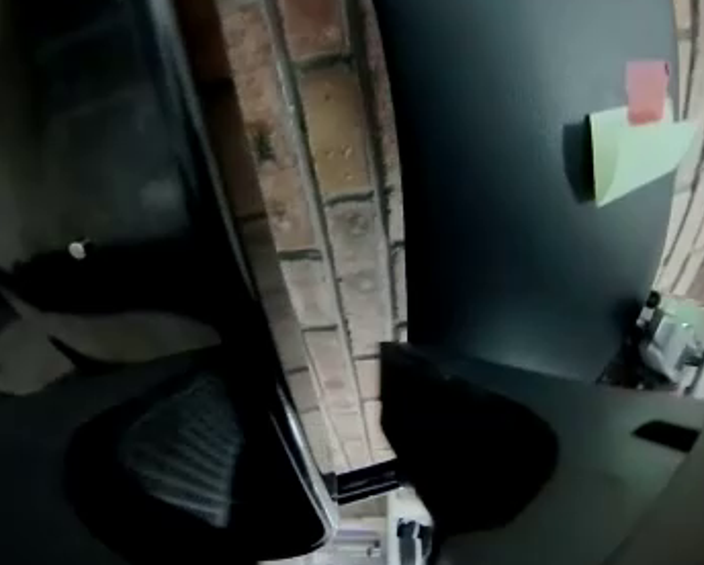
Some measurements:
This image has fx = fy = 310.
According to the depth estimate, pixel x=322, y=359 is 42.9 centimetres from the camera.
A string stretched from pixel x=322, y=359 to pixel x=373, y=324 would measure 9.8 centimetres.
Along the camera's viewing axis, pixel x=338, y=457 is 71.3 centimetres out.
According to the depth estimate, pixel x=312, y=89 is 19.8 centimetres from the camera.
